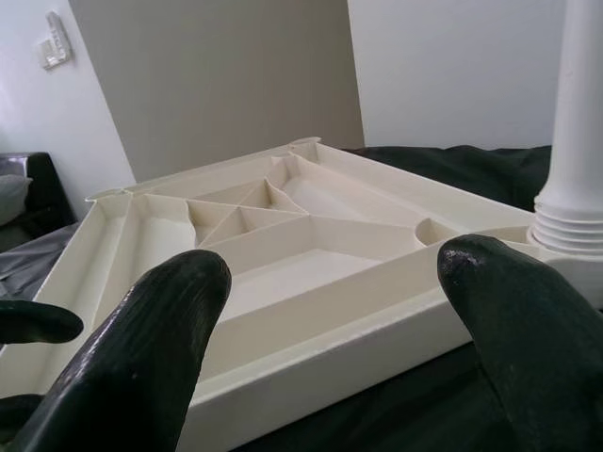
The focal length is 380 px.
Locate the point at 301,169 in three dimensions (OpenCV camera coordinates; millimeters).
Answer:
(-3, -67, 478)

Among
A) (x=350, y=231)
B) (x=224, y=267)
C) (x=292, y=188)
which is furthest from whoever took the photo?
(x=292, y=188)

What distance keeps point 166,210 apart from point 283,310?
0.870 ft

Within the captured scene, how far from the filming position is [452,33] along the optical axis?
44.6 cm

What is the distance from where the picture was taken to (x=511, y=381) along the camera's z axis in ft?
0.23

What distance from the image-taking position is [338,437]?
0.14 m

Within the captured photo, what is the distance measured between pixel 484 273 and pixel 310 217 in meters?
0.19

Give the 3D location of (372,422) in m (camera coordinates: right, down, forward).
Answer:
(0.027, 0.079, 0.148)

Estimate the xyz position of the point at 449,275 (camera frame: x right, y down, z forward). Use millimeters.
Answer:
(37, 13, 95)

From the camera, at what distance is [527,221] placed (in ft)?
0.63

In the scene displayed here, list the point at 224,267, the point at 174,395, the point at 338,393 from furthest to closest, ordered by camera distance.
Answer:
the point at 338,393 > the point at 224,267 > the point at 174,395

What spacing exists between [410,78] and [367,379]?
1.440ft

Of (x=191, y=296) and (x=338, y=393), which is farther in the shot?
(x=338, y=393)

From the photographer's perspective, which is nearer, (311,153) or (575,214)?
(575,214)

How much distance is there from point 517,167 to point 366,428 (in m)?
0.34

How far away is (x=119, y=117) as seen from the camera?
0.91 meters

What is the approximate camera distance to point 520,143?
43.4 centimetres

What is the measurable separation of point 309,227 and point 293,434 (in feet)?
0.48

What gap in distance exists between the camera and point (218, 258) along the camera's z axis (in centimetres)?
9.5

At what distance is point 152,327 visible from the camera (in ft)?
0.21

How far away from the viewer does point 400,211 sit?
0.28 meters

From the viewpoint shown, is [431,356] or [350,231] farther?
[350,231]
